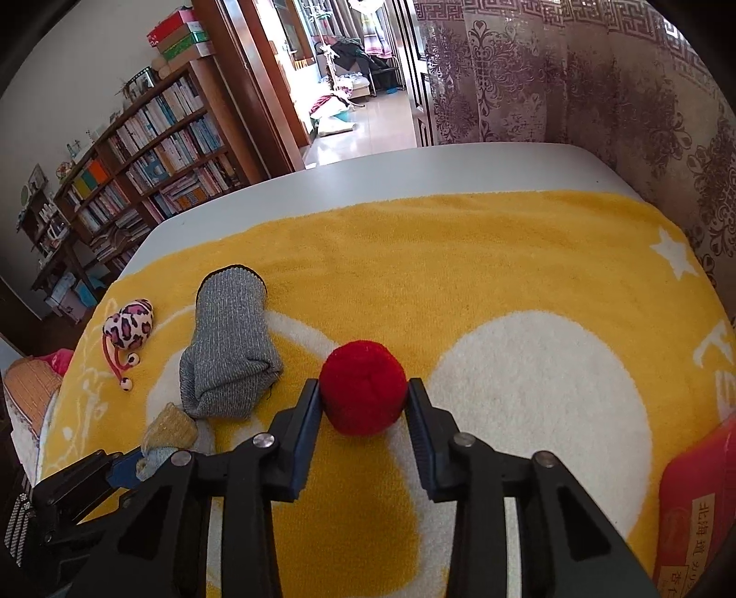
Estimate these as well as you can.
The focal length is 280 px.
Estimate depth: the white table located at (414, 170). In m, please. 0.284 m
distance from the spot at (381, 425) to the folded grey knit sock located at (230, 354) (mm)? 79 mm
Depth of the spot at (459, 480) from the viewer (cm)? 6.6 cm
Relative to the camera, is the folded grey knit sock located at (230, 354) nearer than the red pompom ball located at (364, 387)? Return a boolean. false
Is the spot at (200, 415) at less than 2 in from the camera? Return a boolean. false
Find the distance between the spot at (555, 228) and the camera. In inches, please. 6.9 in
